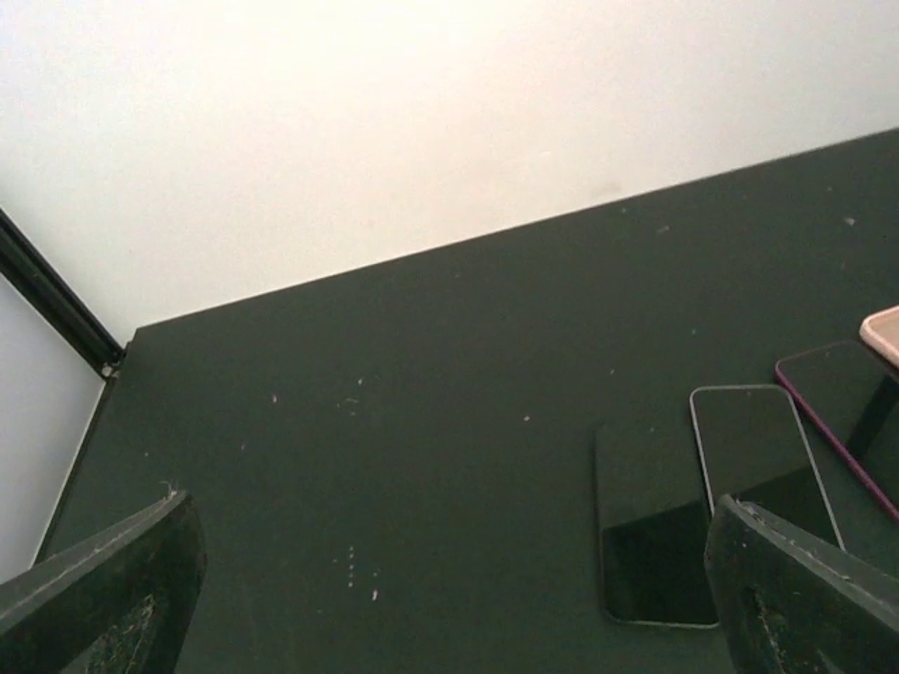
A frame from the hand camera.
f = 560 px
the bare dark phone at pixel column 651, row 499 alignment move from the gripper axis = Right 13.6 centimetres, down 19.5 centimetres
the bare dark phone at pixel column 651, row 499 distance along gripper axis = 22.9 centimetres
